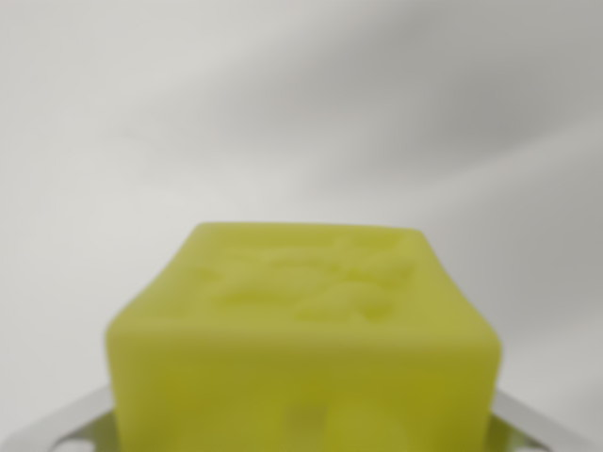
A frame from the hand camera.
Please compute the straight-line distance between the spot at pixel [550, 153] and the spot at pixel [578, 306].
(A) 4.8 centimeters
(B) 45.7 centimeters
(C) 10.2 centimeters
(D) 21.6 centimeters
(C)

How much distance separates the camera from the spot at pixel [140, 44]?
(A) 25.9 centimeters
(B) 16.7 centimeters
(A)

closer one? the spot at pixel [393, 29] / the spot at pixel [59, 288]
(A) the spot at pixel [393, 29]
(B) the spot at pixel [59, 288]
(A)

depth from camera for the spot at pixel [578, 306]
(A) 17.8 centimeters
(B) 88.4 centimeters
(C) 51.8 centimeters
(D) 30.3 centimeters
(D)

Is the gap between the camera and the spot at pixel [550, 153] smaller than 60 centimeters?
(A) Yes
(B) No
(A)

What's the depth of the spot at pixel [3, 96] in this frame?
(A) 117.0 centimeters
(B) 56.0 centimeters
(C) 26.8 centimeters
(C)

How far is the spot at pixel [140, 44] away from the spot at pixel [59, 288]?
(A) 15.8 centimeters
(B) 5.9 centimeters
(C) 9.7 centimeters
(A)

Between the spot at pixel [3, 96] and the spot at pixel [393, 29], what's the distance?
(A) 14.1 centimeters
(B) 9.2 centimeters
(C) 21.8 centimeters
(C)

